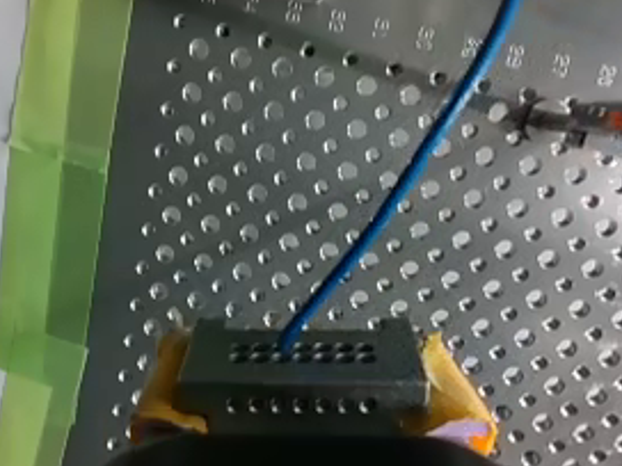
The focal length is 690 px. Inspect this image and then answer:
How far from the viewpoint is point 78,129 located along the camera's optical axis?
33.4 centimetres

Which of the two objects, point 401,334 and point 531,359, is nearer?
point 401,334

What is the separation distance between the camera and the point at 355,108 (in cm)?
32.0

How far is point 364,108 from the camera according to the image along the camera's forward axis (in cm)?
32.0

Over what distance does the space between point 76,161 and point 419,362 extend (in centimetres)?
26.2

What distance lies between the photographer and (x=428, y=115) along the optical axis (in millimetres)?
317

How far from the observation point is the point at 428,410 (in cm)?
11.4

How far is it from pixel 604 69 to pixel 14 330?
1.022 feet

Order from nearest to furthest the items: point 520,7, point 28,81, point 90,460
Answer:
point 520,7, point 28,81, point 90,460

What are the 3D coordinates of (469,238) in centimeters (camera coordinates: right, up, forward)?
(7.5, -0.3, 32.8)

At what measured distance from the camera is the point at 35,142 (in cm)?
33.7

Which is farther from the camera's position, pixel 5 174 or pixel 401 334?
pixel 5 174

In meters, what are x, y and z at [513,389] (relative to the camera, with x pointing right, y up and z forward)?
(0.099, -0.077, 0.336)

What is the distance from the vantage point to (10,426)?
36.6 centimetres

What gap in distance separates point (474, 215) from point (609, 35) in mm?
95

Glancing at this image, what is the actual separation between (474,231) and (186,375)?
0.23m

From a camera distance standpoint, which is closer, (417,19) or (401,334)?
(401,334)

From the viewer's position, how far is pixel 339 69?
31.8cm

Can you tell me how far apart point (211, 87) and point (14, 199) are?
116 millimetres

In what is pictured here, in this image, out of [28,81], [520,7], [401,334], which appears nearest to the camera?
[401,334]

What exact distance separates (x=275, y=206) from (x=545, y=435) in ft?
0.57

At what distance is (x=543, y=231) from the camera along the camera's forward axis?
321 mm

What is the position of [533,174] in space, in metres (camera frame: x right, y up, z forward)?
(0.101, 0.026, 0.318)
